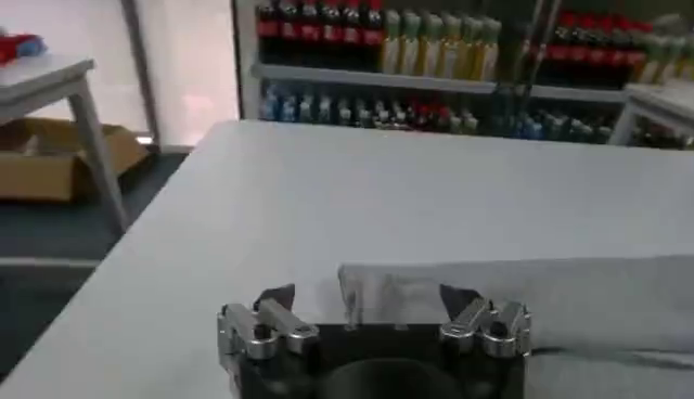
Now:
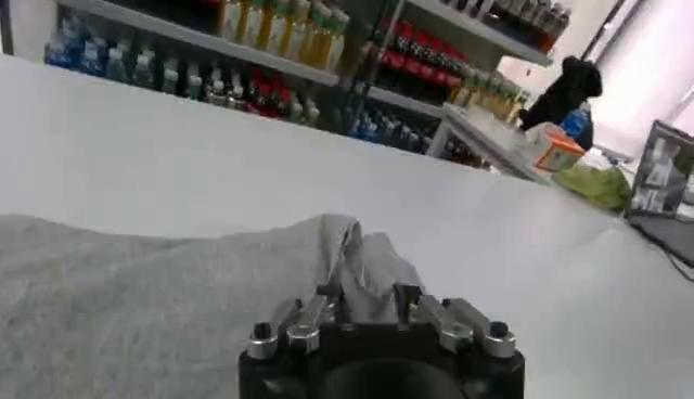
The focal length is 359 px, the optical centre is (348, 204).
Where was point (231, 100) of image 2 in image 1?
[395, 125]
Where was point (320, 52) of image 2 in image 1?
[474, 64]
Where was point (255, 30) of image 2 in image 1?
[412, 59]
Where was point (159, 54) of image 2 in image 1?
[335, 98]
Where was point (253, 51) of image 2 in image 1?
[411, 78]
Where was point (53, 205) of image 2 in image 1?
[347, 217]
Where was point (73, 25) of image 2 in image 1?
[273, 91]
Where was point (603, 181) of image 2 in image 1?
out of view
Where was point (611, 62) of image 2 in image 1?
out of view
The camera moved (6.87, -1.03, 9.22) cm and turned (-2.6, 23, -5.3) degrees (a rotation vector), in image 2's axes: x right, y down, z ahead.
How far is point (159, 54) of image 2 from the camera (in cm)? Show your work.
In image 1: (335, 98)
Lens distortion: small
Corrected for the turn = (335, 98) rotated by (2.6, -23, 5.3) degrees = (191, 60)
Parallax in x = 191 - 159 = 32 px
Pixels from centre = 191 - 348 = -157 px
Depth = (focal length × move right - pixels from centre × move ahead) / parallax = (359 × 6.87 - (-157) × 9.22) / 32 = (2466.33 - (-1447.54)) / 32 = 3913.87 / 32 = 122.3 cm
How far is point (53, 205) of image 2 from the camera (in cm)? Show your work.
In image 1: (347, 217)
Lens distortion: small
Corrected for the turn = (347, 217) rotated by (2.6, -23, 5.3) degrees = (194, 194)
Parallax in x = 194 - 53 = 141 px
Pixels from centre = 194 - 348 = -154 px
Depth = (focal length × move right - pixels from centre × move ahead) / parallax = (359 × 6.87 - (-154) × 9.22) / 141 = (2466.33 - (-1419.88)) / 141 = 3886.21 / 141 = 27.6 cm
